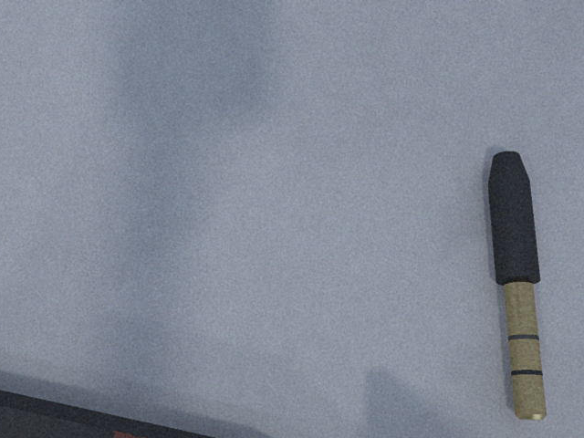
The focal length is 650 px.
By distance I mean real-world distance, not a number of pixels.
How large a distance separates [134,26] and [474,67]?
0.088 m

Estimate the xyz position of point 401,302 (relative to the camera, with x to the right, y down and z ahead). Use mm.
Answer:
(24, 18, 146)

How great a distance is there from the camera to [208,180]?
0.463 ft

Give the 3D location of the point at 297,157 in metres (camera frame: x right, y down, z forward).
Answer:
(0.001, -0.014, 0.150)

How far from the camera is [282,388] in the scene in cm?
13.2

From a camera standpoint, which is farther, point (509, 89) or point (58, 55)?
point (509, 89)

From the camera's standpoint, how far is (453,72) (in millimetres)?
171

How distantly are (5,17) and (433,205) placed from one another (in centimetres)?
10.5

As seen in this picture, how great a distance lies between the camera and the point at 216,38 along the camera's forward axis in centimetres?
15.3

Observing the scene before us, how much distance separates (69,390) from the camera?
12.0 centimetres

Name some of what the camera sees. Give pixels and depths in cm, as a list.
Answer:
- plug (517, 278): 14.9 cm

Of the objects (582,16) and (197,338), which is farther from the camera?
(582,16)

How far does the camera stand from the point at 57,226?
5.05 inches

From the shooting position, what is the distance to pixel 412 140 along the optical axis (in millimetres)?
160

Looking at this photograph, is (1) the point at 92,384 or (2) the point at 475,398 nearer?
(1) the point at 92,384

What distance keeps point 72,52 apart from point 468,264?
4.00 inches

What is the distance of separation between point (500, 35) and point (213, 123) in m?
0.086

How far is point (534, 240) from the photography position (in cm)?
15.0
